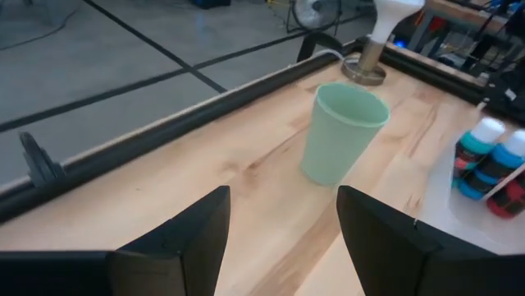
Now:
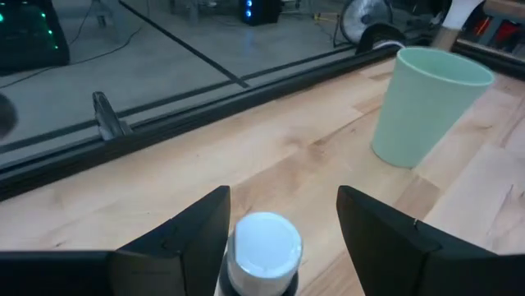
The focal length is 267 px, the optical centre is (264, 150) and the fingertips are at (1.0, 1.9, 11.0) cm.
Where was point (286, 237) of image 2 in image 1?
out of view
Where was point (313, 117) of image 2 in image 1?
[250, 138]
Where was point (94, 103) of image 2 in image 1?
[22, 143]
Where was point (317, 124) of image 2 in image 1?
[253, 146]
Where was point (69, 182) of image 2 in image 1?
[3, 232]
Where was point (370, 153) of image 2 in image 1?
[299, 173]
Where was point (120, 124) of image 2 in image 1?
[51, 167]
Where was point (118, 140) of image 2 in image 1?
[51, 184]
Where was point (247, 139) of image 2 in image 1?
[186, 167]
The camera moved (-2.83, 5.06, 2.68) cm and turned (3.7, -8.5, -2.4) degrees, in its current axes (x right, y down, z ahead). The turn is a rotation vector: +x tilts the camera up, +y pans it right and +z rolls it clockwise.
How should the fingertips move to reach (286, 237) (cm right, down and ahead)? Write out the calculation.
In image 1: out of view, so can't triangulate
Depth by eye ≈ 9.2 cm
Right of the camera = (x - centre x) · depth / focal length = (286 - 264) · 9.2 / 267 = 0.8 cm
Down from the camera = (y - centre y) · depth / focal length = (237 - 150) · 9.2 / 267 = 3.0 cm
Offset = (right, down, depth) - fingertips = (0.8, 3.0, 9.2) - (1.0, 1.9, 11.0) = (-0.2, 1.1, -1.8) cm
Between the fingers? yes
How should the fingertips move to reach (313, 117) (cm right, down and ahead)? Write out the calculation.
In image 1: (250, 138)
Lens distortion: small
With the camera's turn undone = (250, 138) rotated by (-3.7, 8.5, 2.4) degrees = (290, 156)
Parallax in y = 156 - 117 = 39 px
Pixels from centre = 156 - 150 = 6 px
Depth = (focal length · move down - pixels from centre · move ahead) / parallax = (267 · 5.06 - 6 · 2.68) / 39 = (1351.02 - 16.08) / 39 = 1334.94 / 39 = 34.2 cm
Right of the camera = (x - centre x) · depth / focal length = (313 - 264) · 34.2 / 267 = 6.3 cm
Down from the camera = (y - centre y) · depth / focal length = (117 - 150) · 34.2 / 267 = -4.2 cm
Offset = (right, down, depth) - fingertips = (6.3, -4.2, 34.2) - (1.0, 1.9, 11.0) = (5.3, -6.1, 23.2) cm
Between the fingers? no
